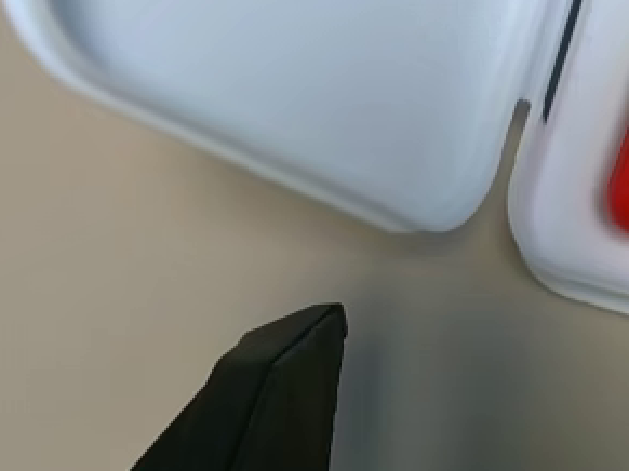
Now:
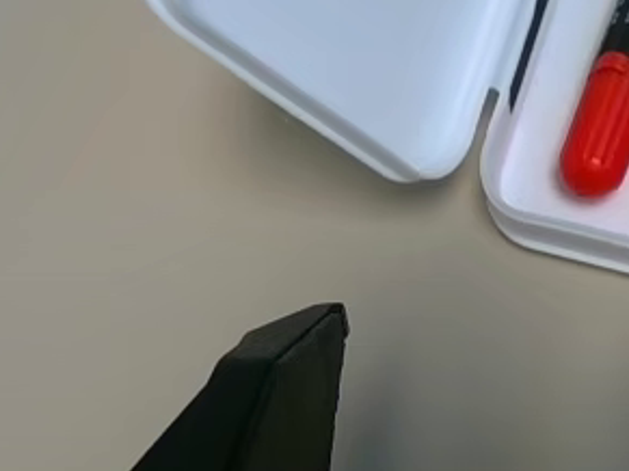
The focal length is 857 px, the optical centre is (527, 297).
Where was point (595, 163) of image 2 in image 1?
out of view
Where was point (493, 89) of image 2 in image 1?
[523, 100]
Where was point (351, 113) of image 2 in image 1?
[334, 158]
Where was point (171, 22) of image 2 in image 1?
[65, 78]
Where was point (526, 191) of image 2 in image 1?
[565, 229]
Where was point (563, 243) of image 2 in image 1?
[611, 297]
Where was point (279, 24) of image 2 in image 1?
[227, 55]
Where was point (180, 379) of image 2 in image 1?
hidden
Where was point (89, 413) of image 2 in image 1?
out of view
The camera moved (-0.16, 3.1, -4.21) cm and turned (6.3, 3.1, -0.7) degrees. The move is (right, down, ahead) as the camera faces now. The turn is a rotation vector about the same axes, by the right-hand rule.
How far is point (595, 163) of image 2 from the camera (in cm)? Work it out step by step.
Same point in image 1: out of view, so can't triangulate
Depth ≈ 20.0 cm
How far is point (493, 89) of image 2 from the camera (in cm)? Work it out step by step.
Same point in image 1: (523, 100)
Lens distortion: small
Corrected for the turn = (523, 100) rotated by (-6.3, -3.1, 0.7) degrees = (479, 197)
Shift in y = 197 − 89 = 108 px
Pixels from centre = 197 − 297 = -100 px
Depth = (focal length × move down − pixels from centre × move ahead) ÷ shift = (857 × 3.1 − (-100) × (-4.21)) ÷ 108 = (2656.7 − 421) ÷ 108 = 2235.7 ÷ 108 = 20.7 cm
